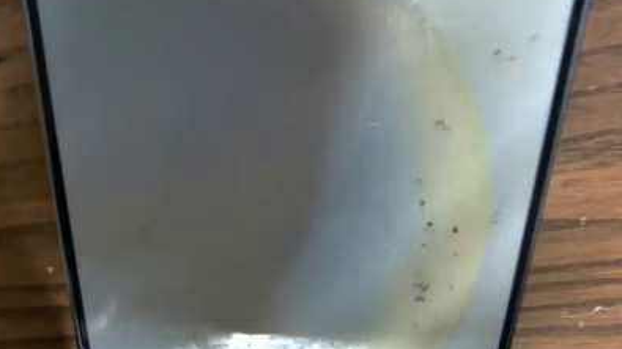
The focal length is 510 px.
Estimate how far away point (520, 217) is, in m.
0.08
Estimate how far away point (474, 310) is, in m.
0.09
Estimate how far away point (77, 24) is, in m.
0.07
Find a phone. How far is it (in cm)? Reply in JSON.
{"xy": [306, 77], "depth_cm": 7.3}
